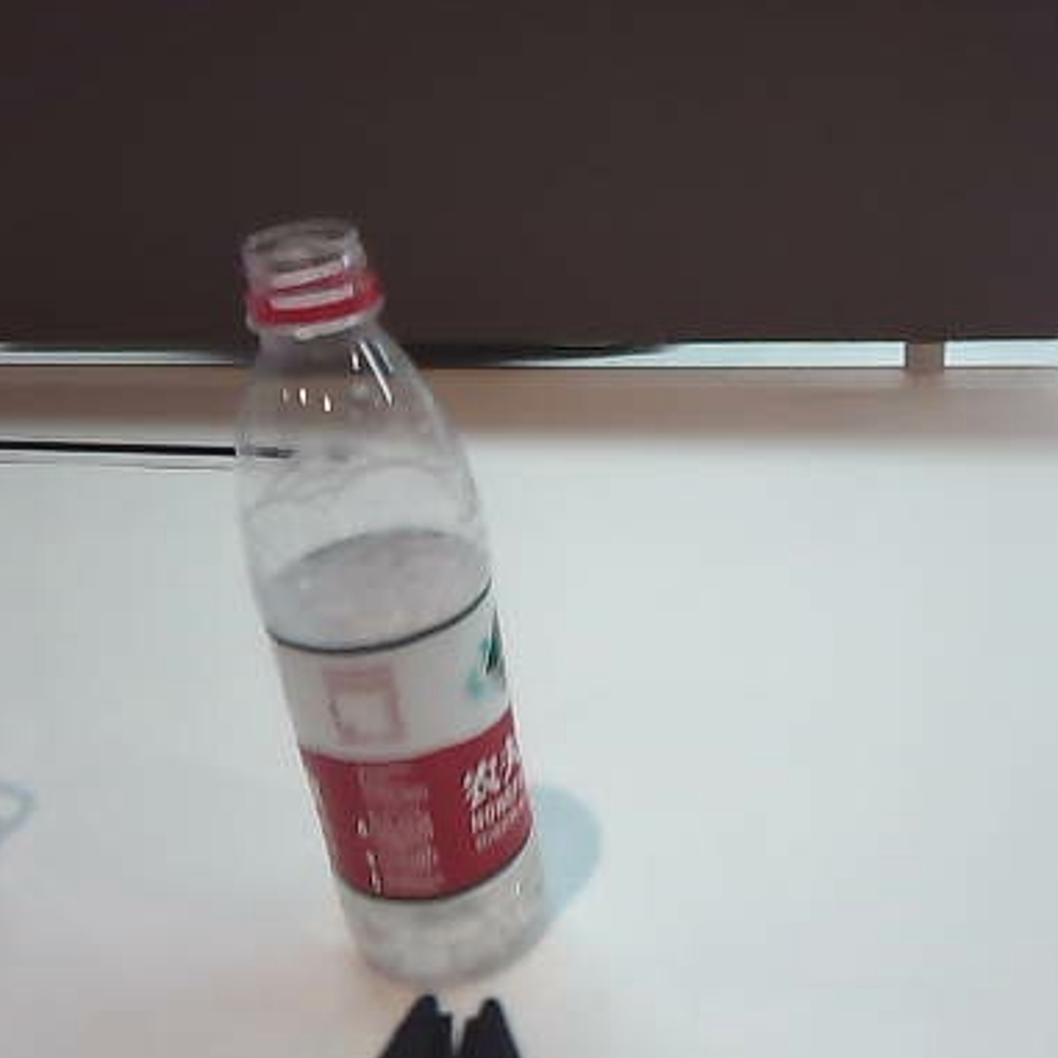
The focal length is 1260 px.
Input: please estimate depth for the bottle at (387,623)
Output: 321 mm
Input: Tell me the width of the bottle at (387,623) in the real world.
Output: 60 mm
